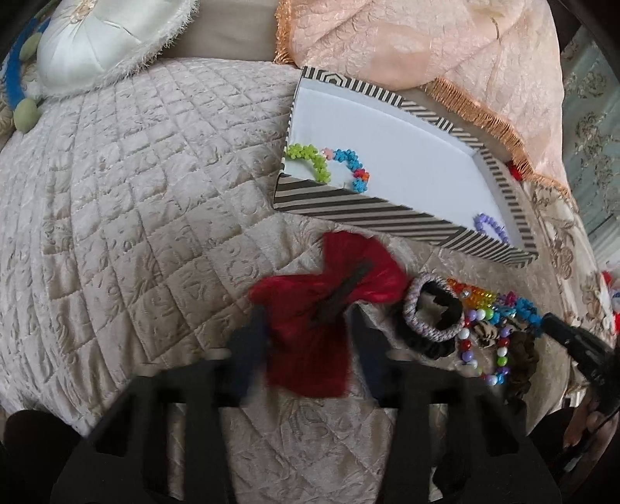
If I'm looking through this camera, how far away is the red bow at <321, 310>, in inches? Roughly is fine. 5 in
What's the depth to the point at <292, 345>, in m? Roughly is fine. 0.11 m
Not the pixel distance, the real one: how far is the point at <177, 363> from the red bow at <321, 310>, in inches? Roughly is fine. 3 in
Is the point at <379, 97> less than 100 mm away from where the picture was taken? No
